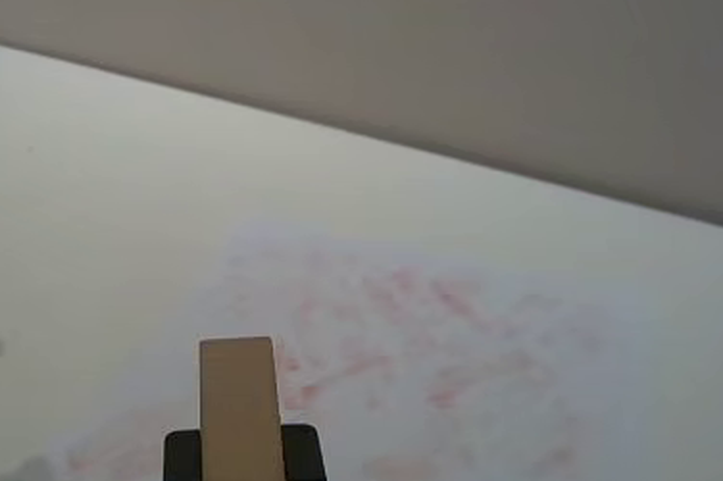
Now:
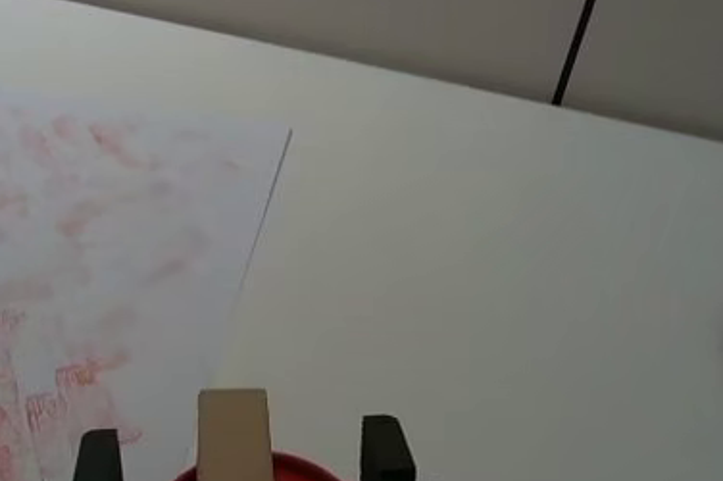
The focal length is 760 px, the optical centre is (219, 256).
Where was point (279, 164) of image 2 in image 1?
[646, 340]
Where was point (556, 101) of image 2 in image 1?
out of view
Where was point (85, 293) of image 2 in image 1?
[474, 478]
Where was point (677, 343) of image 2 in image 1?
out of view
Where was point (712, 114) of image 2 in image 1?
out of view
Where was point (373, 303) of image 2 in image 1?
out of view
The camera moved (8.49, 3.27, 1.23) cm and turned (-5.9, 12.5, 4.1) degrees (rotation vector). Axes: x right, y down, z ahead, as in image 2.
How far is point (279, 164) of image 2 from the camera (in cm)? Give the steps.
In image 1: (646, 340)
Lens distortion: small
Corrected for the turn = (646, 340) rotated by (5.9, -12.5, -4.1) degrees = (449, 235)
Parallax in x = 449 - 279 = 170 px
Pixels from centre = 449 - 219 = 230 px
Depth = (focal length * move right - pixels from centre * move ahead) / parallax = (760 * 8.49 - 230 * 1.23) / 170 = (6452.4 - 282.9) / 170 = 6169.5 / 170 = 36.3 cm
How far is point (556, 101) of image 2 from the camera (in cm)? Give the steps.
In image 1: out of view, so can't triangulate
Estimated depth: about 41.7 cm
